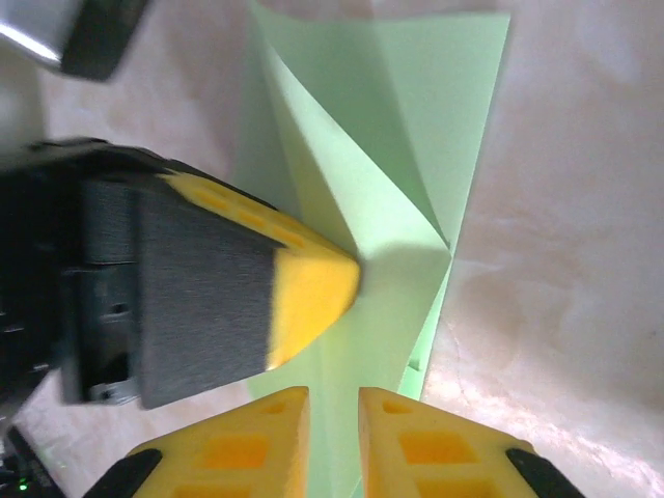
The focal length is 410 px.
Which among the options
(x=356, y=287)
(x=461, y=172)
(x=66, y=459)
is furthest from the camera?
(x=66, y=459)

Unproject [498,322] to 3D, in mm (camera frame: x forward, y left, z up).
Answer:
(110, -45, -19)

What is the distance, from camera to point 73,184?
92mm

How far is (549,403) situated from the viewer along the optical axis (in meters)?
0.105

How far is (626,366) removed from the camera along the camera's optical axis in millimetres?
93

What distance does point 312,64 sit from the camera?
0.441ft

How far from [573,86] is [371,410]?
0.274 feet

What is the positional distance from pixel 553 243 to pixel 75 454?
0.398m

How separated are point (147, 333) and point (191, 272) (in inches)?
0.76

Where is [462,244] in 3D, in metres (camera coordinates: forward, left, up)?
(0.113, -0.036, 0.003)

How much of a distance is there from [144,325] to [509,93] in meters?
0.106

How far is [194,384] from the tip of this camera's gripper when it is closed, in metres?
0.039

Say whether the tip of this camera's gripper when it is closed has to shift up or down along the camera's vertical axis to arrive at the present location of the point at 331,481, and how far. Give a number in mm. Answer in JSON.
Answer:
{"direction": "down", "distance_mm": 53}

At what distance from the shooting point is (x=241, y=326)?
0.344ft

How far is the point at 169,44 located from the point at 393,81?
117mm

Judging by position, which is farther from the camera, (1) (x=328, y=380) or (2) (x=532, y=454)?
(1) (x=328, y=380)

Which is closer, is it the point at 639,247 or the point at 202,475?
the point at 202,475

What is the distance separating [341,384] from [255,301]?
60 millimetres

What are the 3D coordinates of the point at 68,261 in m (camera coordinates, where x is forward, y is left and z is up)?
(0.095, 0.062, -0.002)

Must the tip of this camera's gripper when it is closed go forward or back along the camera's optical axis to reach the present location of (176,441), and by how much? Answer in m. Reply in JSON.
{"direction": "back", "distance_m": 0.027}

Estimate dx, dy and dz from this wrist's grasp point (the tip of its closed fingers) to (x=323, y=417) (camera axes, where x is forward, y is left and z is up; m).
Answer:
(0.062, 0.004, -0.027)

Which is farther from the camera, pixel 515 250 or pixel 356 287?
pixel 356 287

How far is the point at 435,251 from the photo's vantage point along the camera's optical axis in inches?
4.64

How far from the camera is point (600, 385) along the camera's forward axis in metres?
0.097

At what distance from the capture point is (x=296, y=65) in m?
0.139

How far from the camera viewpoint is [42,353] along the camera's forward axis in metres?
0.095

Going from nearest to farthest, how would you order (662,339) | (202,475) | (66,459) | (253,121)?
(202,475) → (662,339) → (253,121) → (66,459)
